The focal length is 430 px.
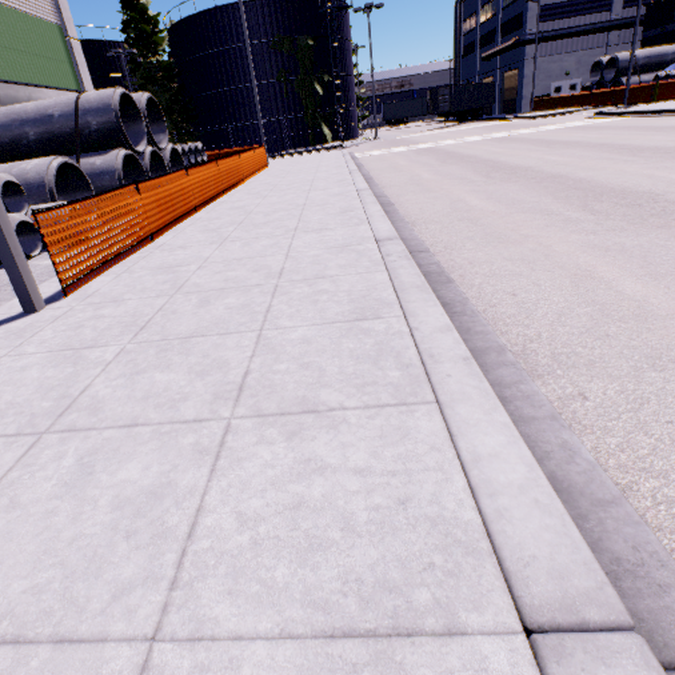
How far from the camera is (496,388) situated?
297 centimetres

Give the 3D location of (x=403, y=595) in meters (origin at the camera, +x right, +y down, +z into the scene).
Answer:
(0.23, 0.92, 1.58)

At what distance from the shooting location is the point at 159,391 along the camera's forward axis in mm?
2977

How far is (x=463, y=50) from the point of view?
63.7 meters

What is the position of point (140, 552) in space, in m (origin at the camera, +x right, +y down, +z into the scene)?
(-0.85, 0.93, 1.81)

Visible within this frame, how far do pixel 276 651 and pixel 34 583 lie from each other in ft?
3.59

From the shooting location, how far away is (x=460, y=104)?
147 ft

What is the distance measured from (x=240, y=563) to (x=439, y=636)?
0.78 metres

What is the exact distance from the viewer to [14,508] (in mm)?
2095

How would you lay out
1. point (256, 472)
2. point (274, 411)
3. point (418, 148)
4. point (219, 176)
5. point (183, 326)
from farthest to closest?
point (418, 148)
point (219, 176)
point (183, 326)
point (274, 411)
point (256, 472)

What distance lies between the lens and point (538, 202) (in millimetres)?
8161

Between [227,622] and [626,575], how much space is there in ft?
5.05

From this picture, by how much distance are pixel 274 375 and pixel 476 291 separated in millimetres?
2656

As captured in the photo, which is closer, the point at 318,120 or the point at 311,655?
the point at 311,655

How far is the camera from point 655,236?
562cm

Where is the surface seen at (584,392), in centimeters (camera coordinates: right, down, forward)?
(161, 35, 296)

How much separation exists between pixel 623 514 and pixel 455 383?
99 cm

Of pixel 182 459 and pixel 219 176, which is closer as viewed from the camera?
pixel 182 459

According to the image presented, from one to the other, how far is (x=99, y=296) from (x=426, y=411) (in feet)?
14.8

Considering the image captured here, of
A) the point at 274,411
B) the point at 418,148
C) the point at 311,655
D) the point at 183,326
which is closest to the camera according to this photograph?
the point at 311,655

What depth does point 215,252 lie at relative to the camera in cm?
651

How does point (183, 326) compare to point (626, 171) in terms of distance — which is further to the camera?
point (626, 171)

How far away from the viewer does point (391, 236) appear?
19.7 ft
